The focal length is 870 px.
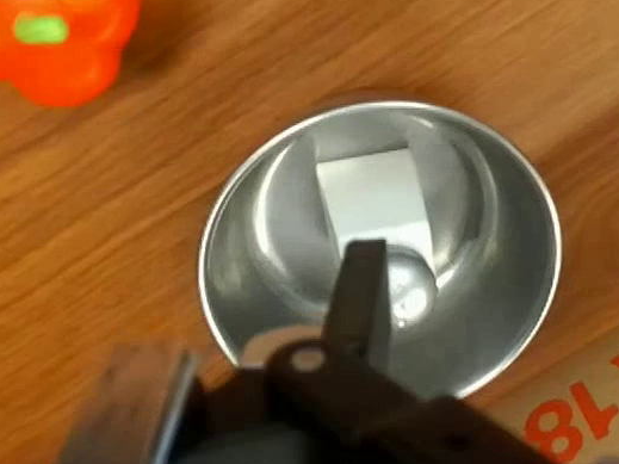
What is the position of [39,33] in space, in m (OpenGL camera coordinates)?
(-0.064, 0.049, -0.228)

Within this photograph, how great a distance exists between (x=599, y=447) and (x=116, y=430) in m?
0.29

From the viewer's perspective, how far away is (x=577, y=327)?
13.85 inches

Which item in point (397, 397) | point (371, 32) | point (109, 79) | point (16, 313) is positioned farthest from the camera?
point (16, 313)

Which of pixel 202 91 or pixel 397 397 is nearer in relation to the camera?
pixel 397 397

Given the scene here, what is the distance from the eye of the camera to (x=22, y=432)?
364mm

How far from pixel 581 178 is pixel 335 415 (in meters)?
0.24

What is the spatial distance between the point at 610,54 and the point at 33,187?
20.5cm

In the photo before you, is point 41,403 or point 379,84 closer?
point 379,84

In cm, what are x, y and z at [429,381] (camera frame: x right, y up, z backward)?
(4.3, -5.3, -31.1)

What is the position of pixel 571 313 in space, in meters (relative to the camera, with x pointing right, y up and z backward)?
(0.107, -0.034, -0.348)

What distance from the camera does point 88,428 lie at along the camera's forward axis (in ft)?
0.35

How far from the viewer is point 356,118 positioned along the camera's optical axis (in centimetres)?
30.7

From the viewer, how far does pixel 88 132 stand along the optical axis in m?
0.31

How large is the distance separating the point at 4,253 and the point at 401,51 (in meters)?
0.15

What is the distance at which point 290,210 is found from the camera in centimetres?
32.3

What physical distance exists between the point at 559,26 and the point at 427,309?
117mm

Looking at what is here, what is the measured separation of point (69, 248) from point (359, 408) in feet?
0.79

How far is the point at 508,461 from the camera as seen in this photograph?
0.288ft

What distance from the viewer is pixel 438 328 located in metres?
0.33

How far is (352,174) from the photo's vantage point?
31.4 cm

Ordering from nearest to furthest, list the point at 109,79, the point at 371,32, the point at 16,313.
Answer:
the point at 109,79
the point at 371,32
the point at 16,313

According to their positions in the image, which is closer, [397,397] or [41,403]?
[397,397]
